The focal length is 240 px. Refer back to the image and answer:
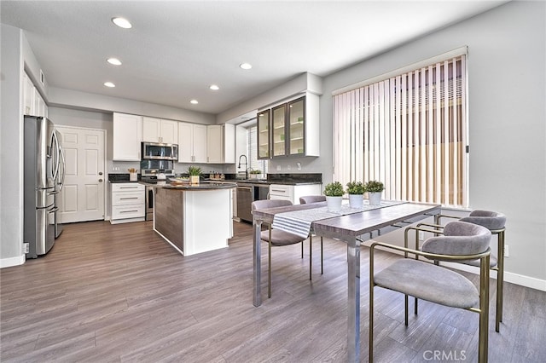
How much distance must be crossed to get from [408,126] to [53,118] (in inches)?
260

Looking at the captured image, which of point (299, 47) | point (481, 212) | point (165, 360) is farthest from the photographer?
point (299, 47)

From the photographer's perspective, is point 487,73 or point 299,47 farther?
point 299,47

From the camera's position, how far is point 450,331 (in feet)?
5.29

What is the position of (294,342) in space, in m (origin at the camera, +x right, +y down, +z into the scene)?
(0.14, 1.01, 1.51)

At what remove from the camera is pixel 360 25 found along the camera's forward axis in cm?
272

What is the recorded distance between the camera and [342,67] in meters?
3.82

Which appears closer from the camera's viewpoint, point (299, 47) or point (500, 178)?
point (500, 178)

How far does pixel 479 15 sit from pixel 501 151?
1444mm

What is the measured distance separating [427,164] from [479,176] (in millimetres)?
509

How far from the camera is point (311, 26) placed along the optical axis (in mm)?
2752

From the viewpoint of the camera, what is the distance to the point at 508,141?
7.75 ft

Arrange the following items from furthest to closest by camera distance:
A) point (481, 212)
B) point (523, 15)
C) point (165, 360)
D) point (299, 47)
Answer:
point (299, 47) → point (523, 15) → point (481, 212) → point (165, 360)

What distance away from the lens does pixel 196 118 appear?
21.5ft

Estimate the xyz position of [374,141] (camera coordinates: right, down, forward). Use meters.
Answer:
(1.47, -0.59, 3.50)

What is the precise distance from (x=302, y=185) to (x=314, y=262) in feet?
5.09

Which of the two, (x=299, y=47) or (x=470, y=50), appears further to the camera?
(x=299, y=47)

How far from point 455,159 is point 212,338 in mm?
2960

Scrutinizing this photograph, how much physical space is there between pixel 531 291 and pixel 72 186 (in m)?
7.33

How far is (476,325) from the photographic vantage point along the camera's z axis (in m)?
1.66

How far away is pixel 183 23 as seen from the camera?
2684 mm

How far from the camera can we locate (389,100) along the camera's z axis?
130 inches

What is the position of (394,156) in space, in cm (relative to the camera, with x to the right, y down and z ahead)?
(165, -34, 328)
